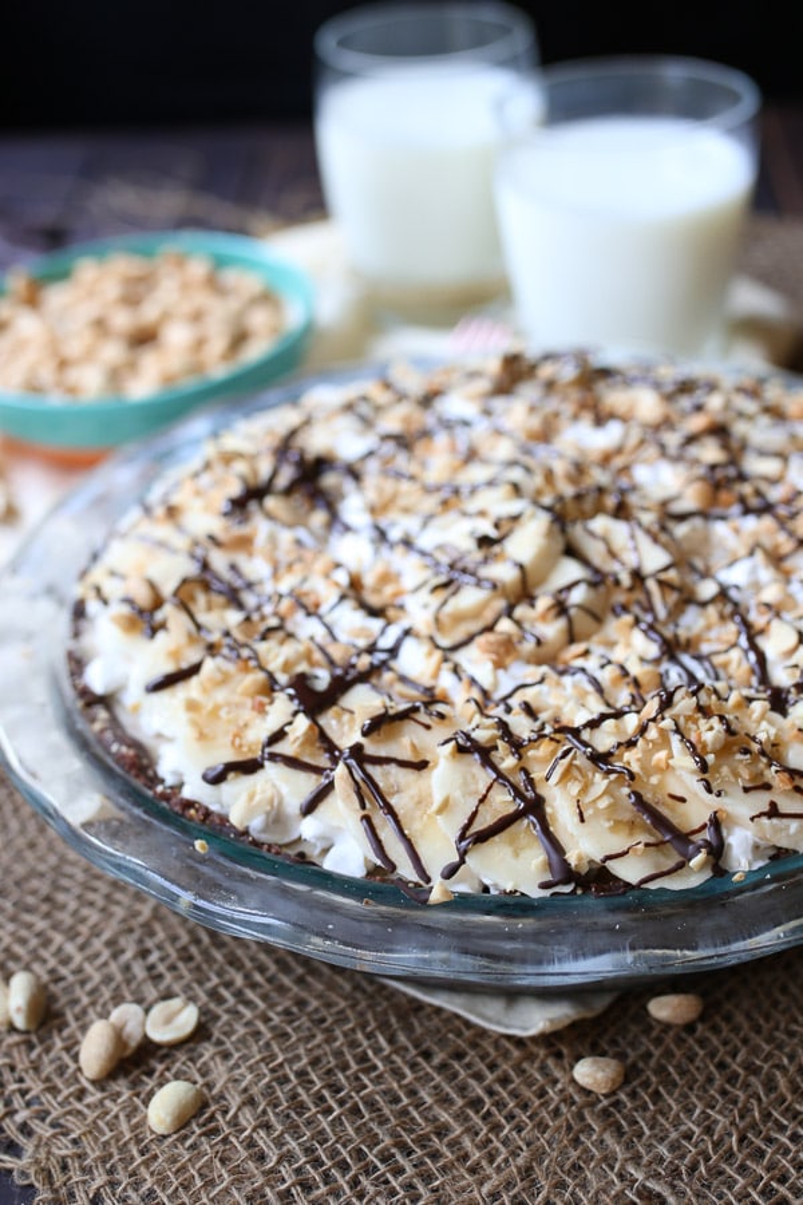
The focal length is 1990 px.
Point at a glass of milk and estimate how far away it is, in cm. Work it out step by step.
Pixel: (625, 201)
Edge pixels: (598, 348), (655, 56)
Span in pixels = sqrt((655 - 598)^2 + (348 - 56)^2) = 298 px
Real span: about 9.3 cm
Distance = focal length * real span / span in pixels = 1990 * 9.3 / 298 = 62.1 cm
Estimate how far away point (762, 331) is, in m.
0.642
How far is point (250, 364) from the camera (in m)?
0.603
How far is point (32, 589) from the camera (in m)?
0.496
